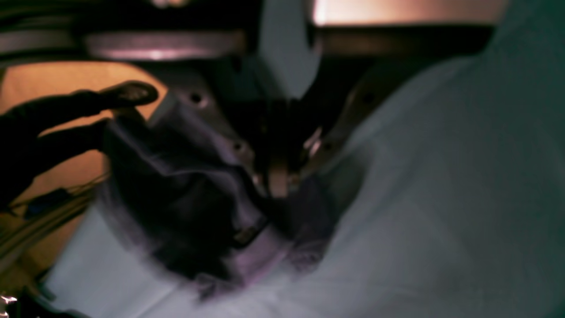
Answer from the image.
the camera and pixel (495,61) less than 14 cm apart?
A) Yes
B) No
B
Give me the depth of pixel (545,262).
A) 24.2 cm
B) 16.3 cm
A
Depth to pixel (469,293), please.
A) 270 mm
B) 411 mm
A
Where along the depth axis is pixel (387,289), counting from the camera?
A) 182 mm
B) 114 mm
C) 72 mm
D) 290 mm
D
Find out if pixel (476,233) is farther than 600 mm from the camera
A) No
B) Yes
A
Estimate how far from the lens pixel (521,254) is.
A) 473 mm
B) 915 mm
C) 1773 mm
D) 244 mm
D
